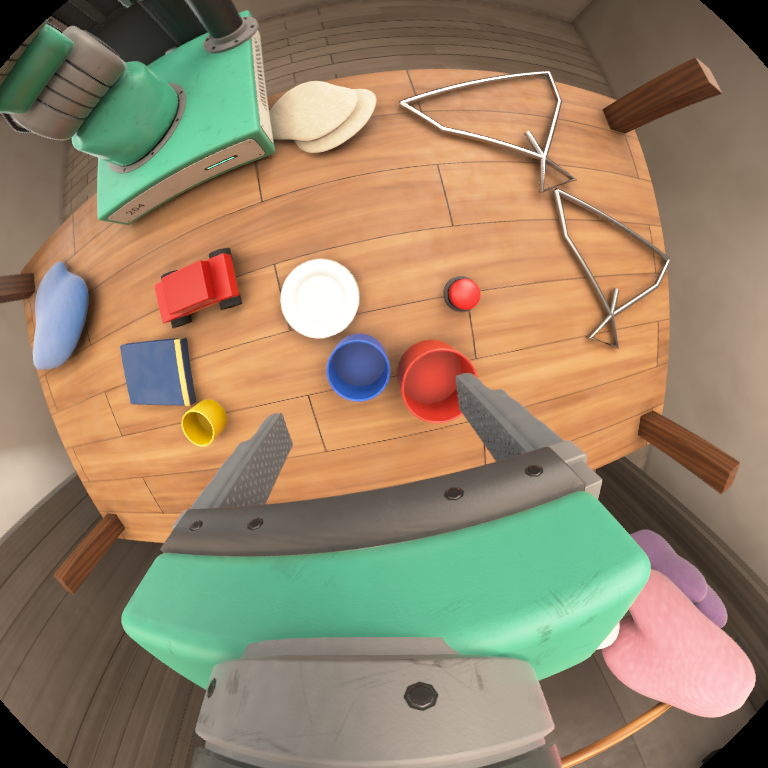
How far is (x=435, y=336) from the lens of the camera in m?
0.424

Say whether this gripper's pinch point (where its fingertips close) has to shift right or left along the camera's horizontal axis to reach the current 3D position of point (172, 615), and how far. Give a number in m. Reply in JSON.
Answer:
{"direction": "left", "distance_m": 0.035}

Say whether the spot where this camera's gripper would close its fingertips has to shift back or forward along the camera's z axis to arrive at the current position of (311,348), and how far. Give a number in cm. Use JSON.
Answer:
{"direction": "forward", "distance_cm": 23.6}

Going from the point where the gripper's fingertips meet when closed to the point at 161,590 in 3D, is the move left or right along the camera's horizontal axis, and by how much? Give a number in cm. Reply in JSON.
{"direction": "left", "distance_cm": 4.2}

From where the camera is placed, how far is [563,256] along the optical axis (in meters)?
0.392

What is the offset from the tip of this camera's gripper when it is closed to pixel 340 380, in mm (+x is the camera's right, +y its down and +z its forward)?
(-54, -22, 239)

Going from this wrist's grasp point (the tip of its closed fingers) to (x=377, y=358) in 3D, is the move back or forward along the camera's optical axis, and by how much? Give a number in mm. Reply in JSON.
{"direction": "forward", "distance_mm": 242}

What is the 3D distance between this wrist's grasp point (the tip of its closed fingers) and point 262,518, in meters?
0.120

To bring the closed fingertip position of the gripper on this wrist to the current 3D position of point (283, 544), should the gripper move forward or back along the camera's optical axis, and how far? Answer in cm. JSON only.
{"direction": "back", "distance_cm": 12.6}

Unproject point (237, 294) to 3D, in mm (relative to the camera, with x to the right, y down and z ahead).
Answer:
(-202, -123, 367)

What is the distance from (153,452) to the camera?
1.518 feet

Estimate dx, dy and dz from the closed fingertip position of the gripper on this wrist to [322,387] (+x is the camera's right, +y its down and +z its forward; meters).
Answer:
(-0.083, -0.012, 0.254)

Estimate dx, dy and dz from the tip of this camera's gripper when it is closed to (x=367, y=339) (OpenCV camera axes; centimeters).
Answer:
(-1.3, -7.4, 19.2)

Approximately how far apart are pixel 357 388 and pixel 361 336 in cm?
7.9

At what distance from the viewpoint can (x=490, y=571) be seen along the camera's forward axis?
0.042m

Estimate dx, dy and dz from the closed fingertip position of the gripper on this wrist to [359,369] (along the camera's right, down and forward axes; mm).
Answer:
(-27, -38, 246)

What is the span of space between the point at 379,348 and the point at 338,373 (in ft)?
0.308

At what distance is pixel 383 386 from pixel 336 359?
9.0 centimetres

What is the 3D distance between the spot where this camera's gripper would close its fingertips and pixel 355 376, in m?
0.252

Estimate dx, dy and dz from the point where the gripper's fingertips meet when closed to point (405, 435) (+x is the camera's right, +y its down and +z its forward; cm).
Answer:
(4.2, 6.4, 28.4)
